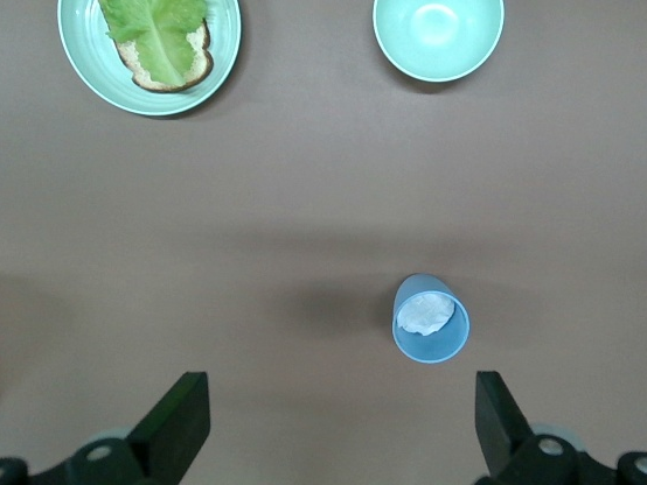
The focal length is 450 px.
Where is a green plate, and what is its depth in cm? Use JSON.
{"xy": [90, 48], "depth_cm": 50.3}
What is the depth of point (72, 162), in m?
0.535
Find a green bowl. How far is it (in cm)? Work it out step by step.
Pixel: (437, 1)
Opposite edges: (373, 13), (503, 13)
Span in pixels = 503 − 373 = 130 px
Real span ≈ 13.5 cm
Depth = focal length × real span / span in pixels = 450 × 13.5 / 130 = 46.7 cm
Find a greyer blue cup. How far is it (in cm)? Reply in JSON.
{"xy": [437, 348], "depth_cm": 51.1}
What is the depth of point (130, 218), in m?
0.546
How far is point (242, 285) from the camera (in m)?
0.559
